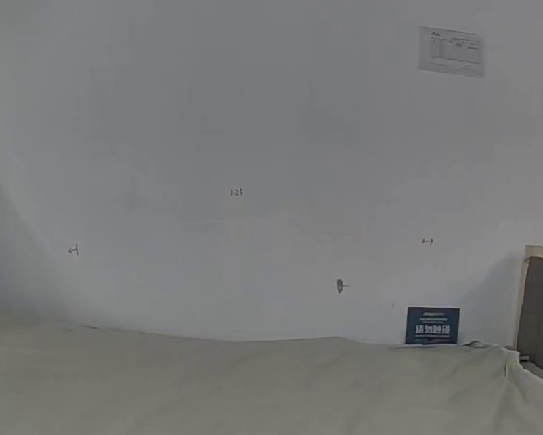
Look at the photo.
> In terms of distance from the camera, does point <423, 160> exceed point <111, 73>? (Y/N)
N
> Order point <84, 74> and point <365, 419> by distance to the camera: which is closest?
point <365, 419>
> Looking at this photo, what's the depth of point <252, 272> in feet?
approximately 4.0 feet
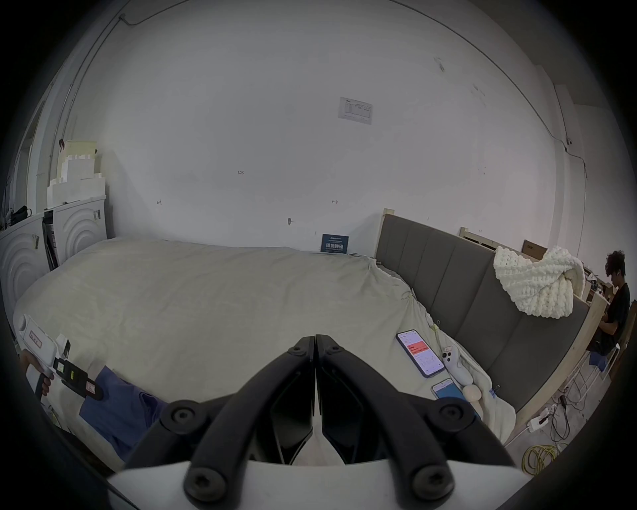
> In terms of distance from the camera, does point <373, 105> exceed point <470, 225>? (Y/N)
N
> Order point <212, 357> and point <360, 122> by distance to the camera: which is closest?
point <212, 357>
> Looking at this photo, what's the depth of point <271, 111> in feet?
approximately 3.0 feet
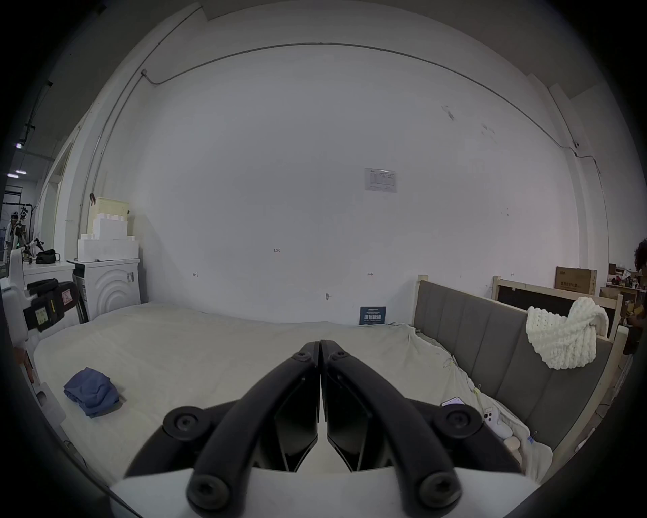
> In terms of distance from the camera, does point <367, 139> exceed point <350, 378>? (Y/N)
Y
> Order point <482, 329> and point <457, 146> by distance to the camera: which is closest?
point <482, 329>
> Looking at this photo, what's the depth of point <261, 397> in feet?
approximately 0.2 feet
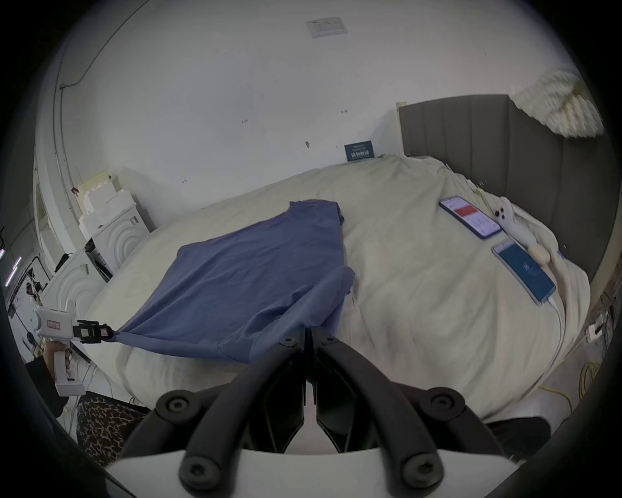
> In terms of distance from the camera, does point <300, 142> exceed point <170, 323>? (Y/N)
Y
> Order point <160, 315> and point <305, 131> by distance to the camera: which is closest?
point <160, 315>
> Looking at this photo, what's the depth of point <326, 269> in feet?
approximately 1.1 feet
